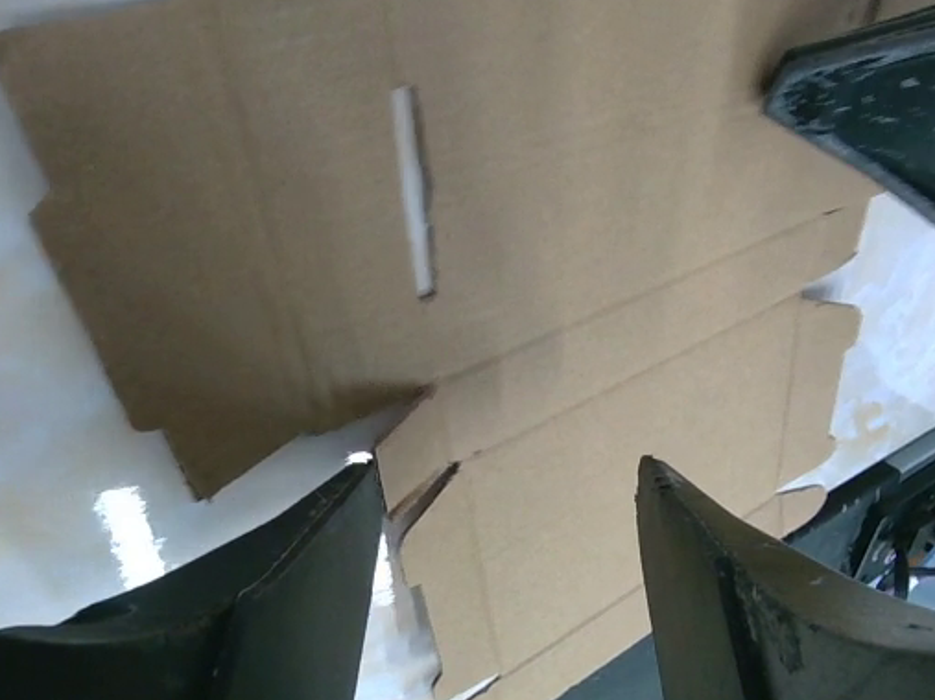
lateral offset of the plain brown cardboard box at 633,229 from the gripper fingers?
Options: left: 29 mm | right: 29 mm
right: 29 mm
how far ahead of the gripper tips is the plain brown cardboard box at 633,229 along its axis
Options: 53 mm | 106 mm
53 mm
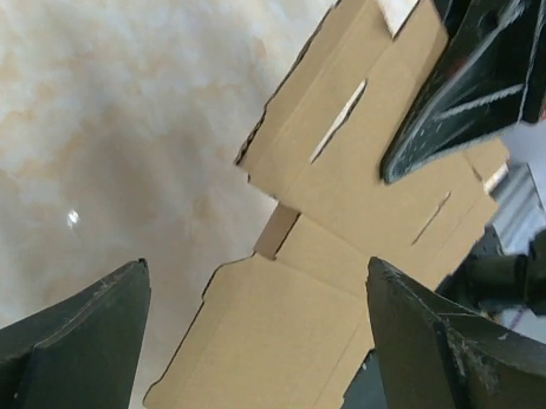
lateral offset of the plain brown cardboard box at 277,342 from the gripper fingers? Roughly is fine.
Right: 11 mm
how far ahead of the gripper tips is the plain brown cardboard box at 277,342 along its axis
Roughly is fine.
17 mm
